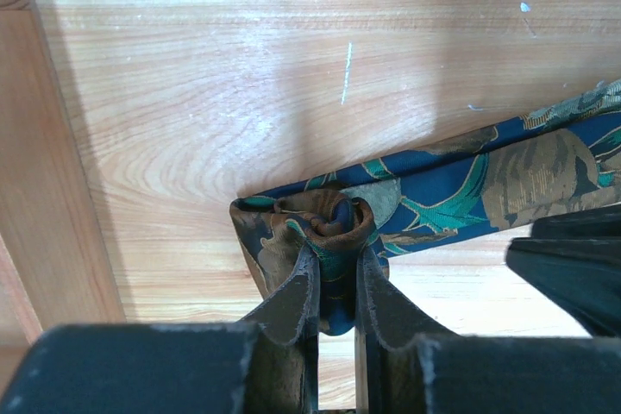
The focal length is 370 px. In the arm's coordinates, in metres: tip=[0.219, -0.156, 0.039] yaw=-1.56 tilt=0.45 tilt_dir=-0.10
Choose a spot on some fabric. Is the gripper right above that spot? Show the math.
Fabric: pixel (605, 148)
Where the gripper would land: (338, 217)
Offset right in the image ≈ 0.109 m
Offset up in the image ≈ 0.039 m
Image right, in the arm's axes = (cos(yaw), sin(yaw)) = (cos(-1.56), sin(-1.56)) = (0.011, -1.000)
Image up, in the arm's axes = (-sin(yaw), cos(yaw)) = (1.000, 0.011)
Move = offset right * image right + offset up * image up = 0.109 * (0.011, -1.000) + 0.039 * (1.000, 0.011) = (0.040, -0.109) m
New position = tip + move = (0.219, -0.156) + (0.040, -0.109) = (0.259, -0.265) m
Distance to move = sqrt(0.040^2 + (-0.109)^2) = 0.116 m
Lined up (within 0.02 m)? 0.116 >= 0.02, so no
